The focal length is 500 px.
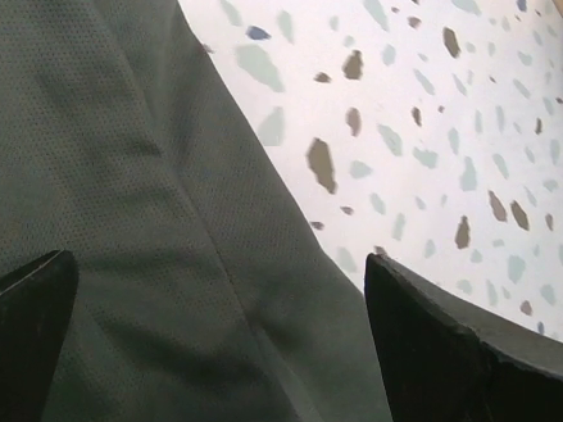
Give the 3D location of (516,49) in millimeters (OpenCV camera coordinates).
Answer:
(161, -111, 347)

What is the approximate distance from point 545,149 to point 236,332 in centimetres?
27.4

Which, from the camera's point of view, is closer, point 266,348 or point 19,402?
point 19,402

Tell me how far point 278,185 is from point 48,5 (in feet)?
0.31

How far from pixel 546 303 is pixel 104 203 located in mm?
274

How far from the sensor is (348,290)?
19.4 cm

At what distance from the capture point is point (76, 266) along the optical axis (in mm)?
146

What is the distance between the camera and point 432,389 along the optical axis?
0.10 meters

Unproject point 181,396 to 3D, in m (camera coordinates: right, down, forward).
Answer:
(-0.032, 0.060, 0.162)

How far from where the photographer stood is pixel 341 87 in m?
0.24

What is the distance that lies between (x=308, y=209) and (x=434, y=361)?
11.8 centimetres

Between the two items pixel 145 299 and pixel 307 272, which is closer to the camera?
pixel 145 299

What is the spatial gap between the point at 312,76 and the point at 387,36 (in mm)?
65

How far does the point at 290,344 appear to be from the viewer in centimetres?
18.4

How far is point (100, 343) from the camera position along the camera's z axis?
0.15 metres

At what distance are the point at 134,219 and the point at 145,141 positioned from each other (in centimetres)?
2.5

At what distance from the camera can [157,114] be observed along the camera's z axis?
0.536ft

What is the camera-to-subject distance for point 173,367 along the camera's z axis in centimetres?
16.1

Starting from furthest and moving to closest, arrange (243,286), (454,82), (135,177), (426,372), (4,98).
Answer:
(454,82), (243,286), (135,177), (4,98), (426,372)

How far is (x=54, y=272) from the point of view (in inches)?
5.06

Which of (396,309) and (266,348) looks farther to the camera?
(266,348)

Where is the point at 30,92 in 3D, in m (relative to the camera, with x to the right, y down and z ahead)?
(-0.072, -0.034, 0.136)

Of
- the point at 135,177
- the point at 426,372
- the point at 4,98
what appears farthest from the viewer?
the point at 135,177
